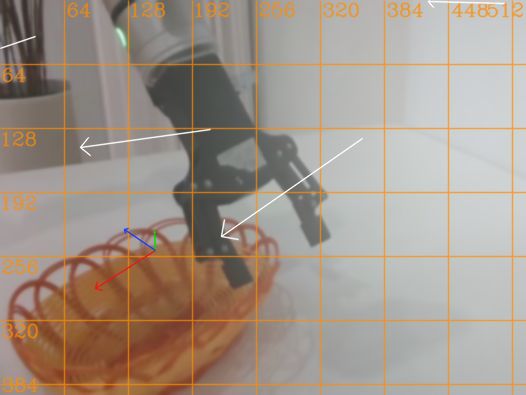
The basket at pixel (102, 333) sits 16 inches from the camera.
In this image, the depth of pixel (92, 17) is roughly 69 inches.
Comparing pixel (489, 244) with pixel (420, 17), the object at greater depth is pixel (420, 17).
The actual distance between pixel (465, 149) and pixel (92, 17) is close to 51 inches.
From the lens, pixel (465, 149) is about 29 inches away.
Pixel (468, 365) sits 14 inches from the camera.
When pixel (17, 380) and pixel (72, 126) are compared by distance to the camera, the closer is pixel (17, 380).
